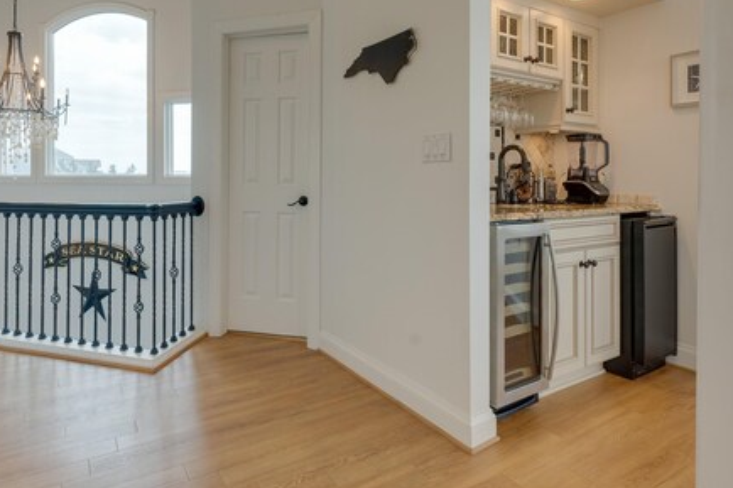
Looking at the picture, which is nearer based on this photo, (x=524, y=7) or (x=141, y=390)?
(x=141, y=390)

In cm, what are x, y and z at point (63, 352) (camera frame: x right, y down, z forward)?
(-187, 67, 283)

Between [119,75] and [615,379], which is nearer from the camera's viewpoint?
[615,379]

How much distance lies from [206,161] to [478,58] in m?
2.01

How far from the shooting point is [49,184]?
5.20 metres

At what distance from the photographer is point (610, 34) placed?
335 cm

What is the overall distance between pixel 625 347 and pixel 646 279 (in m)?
0.39

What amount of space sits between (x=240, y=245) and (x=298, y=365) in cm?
96

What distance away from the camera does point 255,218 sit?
3349 millimetres

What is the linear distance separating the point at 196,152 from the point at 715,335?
2954 mm

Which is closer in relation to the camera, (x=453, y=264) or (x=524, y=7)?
(x=453, y=264)

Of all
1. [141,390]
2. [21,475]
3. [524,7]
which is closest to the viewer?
[21,475]

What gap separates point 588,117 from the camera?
11.0 ft

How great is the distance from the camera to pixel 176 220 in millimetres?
3264

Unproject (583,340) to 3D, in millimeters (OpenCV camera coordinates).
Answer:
(1121, 495, 2808)

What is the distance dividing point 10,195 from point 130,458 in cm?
496

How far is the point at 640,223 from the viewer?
2.94 meters

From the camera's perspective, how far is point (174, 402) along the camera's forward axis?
2.33 m

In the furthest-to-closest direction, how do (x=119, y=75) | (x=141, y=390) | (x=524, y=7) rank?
(x=119, y=75) → (x=524, y=7) → (x=141, y=390)

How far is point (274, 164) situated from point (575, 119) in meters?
1.97

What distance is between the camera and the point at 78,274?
206 inches

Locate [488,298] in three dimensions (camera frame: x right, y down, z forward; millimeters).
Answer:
(504, 221, 2187)

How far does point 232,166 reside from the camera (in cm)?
332
